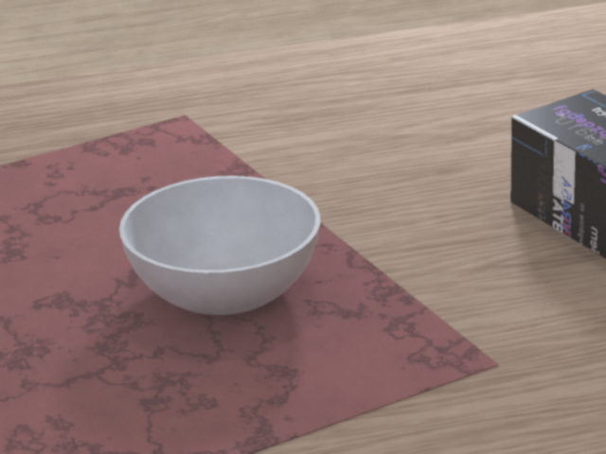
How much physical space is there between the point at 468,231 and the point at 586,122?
110mm

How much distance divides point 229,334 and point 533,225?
0.24m

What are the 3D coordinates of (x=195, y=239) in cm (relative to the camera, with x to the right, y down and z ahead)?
(-7.2, 0.9, 136.6)

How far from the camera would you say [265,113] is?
157.5 cm

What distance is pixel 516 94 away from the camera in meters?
1.59

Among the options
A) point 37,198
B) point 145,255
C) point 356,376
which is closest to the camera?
point 356,376

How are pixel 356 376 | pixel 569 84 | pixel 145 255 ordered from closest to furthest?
1. pixel 356 376
2. pixel 145 255
3. pixel 569 84

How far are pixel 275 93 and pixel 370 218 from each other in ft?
0.74

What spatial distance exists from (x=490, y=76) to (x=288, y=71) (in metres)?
0.16

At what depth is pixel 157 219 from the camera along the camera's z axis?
1353 mm

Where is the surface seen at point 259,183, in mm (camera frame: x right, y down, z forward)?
(-29, -30, 1361)

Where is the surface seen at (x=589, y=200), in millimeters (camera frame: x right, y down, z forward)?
(191, -17, 1352)

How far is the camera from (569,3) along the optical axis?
11.011 ft

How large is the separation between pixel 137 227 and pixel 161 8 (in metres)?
2.11

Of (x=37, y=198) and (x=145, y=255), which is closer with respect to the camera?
(x=145, y=255)

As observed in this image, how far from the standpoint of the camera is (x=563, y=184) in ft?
4.50

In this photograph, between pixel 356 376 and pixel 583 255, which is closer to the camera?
pixel 356 376

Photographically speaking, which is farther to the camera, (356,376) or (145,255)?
(145,255)

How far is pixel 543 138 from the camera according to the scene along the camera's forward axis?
1.38 m

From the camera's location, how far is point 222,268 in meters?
1.36

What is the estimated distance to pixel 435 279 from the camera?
1.34 metres

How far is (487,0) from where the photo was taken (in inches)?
133.08

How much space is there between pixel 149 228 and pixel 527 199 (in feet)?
0.88
